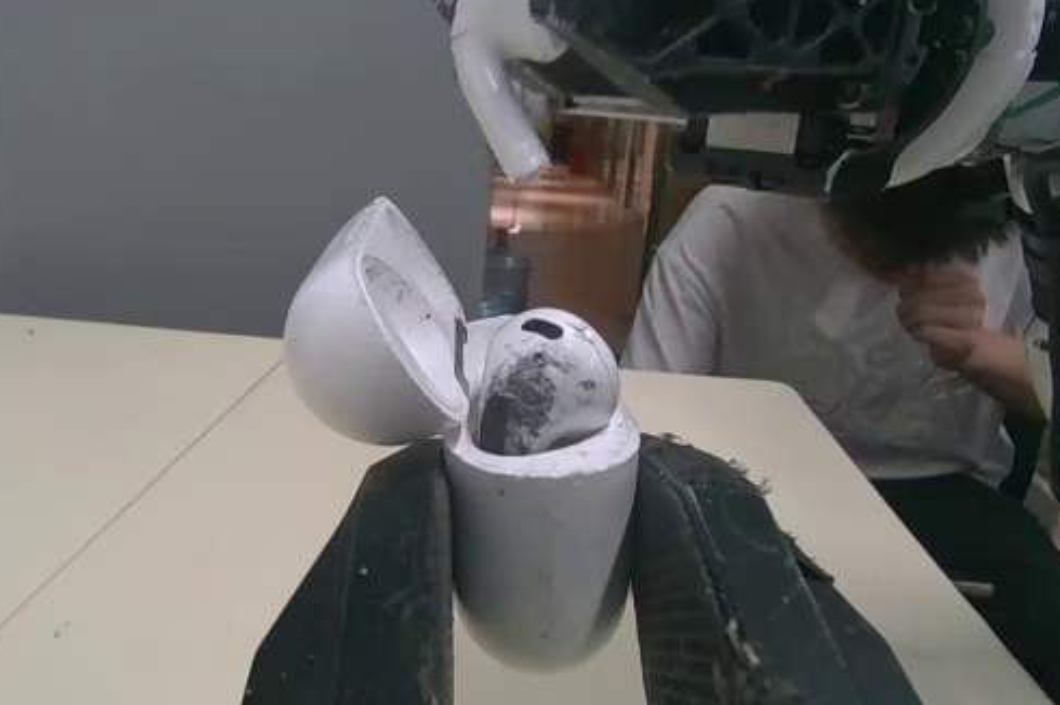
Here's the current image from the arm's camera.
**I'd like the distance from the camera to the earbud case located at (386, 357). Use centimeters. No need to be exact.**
~9 cm

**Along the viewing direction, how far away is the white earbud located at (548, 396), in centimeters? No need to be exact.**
~8 cm

